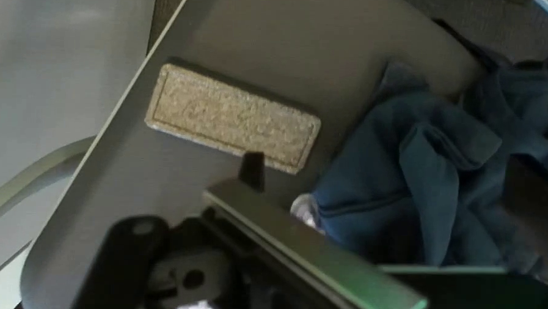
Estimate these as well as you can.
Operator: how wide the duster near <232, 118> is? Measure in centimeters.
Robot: About 5.2 cm
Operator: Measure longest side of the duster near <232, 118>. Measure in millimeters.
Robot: About 124 mm
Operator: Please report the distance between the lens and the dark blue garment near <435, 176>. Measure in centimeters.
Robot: About 30.3 cm
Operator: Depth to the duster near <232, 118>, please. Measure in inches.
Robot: About 13.2 in
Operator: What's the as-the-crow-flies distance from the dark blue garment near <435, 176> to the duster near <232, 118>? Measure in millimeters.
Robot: About 151 mm
